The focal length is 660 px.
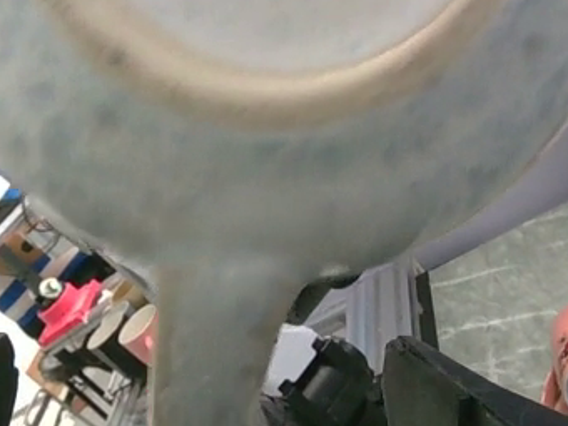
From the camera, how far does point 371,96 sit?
0.063 meters

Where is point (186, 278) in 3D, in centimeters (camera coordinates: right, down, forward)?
(-1.1, 0.7, 7.4)

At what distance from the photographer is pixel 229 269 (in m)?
0.073

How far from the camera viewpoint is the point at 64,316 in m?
1.494

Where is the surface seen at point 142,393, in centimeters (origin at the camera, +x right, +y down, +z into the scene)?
(-23.8, 30.4, 107.2)

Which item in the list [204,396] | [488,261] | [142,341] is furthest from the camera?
[142,341]

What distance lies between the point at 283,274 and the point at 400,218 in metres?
0.014

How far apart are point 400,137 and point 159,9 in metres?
0.026

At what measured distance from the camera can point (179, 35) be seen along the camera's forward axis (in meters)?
0.061

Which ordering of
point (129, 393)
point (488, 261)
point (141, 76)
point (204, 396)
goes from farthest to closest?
point (129, 393) > point (488, 261) > point (204, 396) > point (141, 76)

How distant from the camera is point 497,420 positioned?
9.3cm

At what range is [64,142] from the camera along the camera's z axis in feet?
0.218

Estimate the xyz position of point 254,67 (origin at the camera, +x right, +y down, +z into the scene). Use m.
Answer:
(-0.003, -0.013, 0.061)

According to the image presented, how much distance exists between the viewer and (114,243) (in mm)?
75

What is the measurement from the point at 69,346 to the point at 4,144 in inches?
61.27

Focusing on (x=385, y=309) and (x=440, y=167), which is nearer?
(x=440, y=167)

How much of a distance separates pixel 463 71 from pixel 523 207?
0.791m

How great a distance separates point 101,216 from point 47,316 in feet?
5.121

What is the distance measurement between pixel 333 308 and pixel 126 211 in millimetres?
841

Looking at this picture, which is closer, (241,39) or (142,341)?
(241,39)

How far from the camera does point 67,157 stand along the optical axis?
67mm

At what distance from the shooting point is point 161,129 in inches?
2.47
